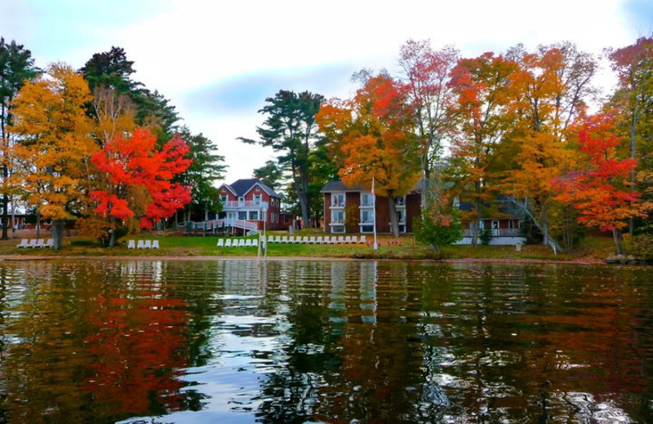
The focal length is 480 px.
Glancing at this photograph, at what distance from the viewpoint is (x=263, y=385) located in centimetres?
477

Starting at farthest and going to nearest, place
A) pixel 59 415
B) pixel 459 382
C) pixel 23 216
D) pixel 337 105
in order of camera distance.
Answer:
pixel 23 216, pixel 337 105, pixel 459 382, pixel 59 415

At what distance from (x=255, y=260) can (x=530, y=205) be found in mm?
23242

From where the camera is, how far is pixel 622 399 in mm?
4297

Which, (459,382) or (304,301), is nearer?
(459,382)

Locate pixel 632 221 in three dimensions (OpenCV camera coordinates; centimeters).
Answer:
(2054, 63, 3206)

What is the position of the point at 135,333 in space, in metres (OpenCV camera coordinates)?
(-2.93, 1.86, 7.32)

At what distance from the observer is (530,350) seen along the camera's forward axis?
6.27 metres

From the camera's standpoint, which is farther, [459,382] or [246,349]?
[246,349]

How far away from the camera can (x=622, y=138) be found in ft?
102

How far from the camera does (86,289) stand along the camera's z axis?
13.9 metres

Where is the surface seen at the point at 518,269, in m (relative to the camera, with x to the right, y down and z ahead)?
(10.03, 3.00, 24.89)

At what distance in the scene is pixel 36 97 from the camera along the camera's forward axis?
36.5 meters

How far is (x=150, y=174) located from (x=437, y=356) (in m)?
36.3

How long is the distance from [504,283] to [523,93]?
27381 mm

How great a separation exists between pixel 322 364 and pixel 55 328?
16.0ft

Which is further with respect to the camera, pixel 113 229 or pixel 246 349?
pixel 113 229

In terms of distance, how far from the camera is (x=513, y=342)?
6730 mm

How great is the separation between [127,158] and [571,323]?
3687 centimetres

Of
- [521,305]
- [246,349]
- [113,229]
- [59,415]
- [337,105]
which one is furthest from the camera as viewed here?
[337,105]

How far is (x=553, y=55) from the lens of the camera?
38.0 metres

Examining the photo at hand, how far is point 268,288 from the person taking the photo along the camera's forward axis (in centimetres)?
1444

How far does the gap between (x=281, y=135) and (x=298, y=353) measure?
197ft
